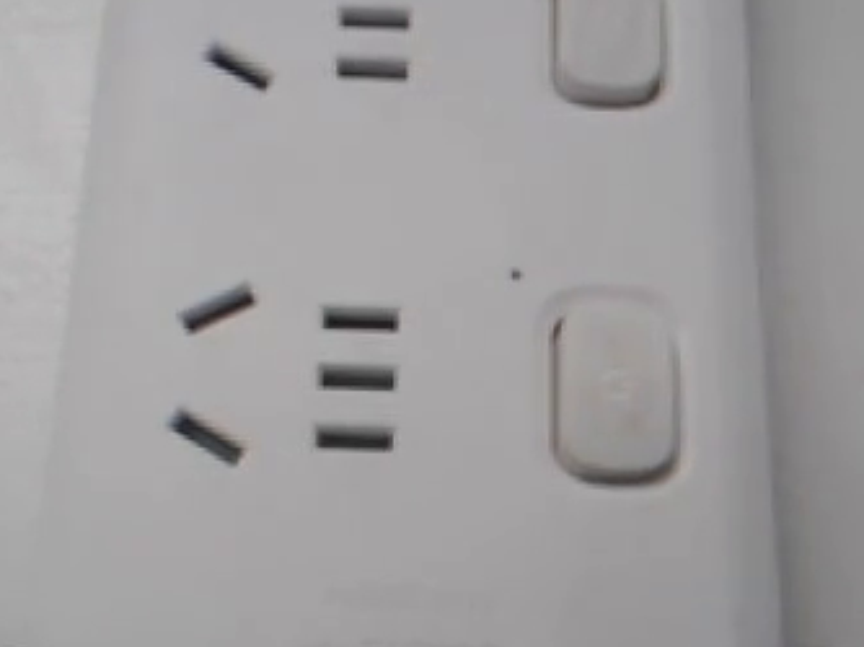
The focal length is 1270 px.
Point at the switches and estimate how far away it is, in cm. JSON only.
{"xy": [611, 386], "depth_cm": 12.2}
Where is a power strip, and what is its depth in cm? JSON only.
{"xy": [402, 542], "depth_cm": 11.6}
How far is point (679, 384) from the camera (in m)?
0.123
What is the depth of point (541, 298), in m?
0.124
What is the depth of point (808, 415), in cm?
15.5
